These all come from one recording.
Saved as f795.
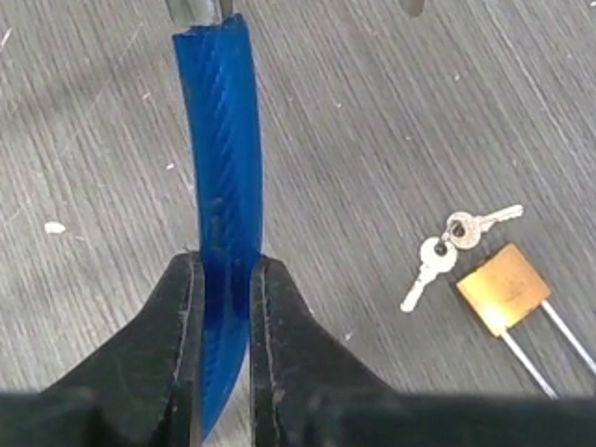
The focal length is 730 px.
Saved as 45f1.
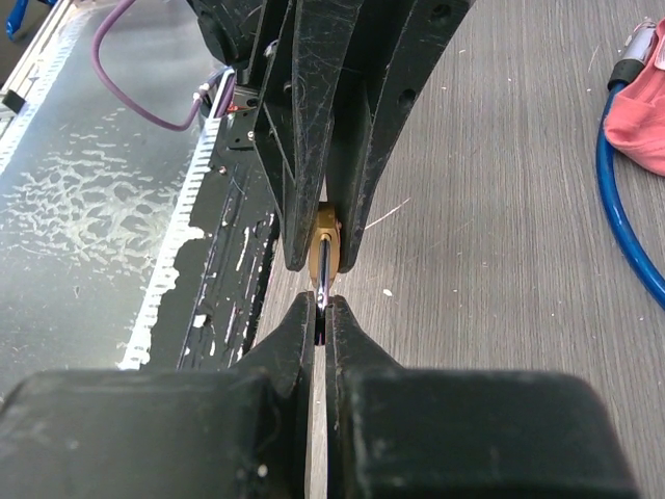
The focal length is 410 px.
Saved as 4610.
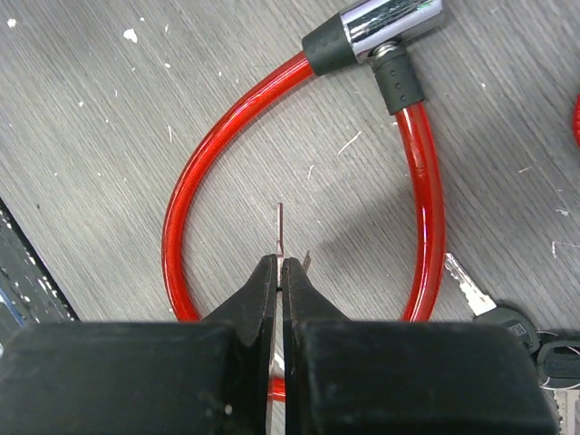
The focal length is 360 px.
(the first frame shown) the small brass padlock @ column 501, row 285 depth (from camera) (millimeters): 295
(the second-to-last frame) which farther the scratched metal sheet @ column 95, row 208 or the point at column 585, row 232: scratched metal sheet @ column 95, row 208
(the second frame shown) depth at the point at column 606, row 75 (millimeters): 388
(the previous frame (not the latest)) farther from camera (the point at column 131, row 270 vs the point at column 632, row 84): point at column 131, row 270
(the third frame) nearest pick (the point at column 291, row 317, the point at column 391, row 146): point at column 291, row 317
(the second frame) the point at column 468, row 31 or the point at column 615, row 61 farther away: point at column 468, row 31
